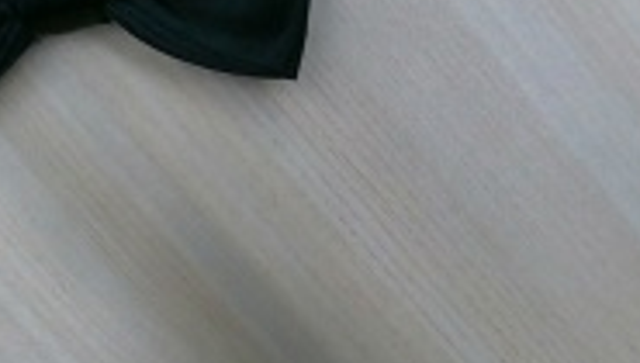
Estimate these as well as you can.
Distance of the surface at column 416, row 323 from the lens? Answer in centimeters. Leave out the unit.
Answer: 17.0
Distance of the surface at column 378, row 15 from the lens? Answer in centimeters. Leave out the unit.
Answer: 16.8
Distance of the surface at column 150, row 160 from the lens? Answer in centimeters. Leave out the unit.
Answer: 15.9
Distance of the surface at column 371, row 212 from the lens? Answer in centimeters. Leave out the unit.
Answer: 16.8
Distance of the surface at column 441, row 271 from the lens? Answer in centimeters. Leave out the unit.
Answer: 17.1
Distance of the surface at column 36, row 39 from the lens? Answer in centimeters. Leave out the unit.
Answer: 15.4
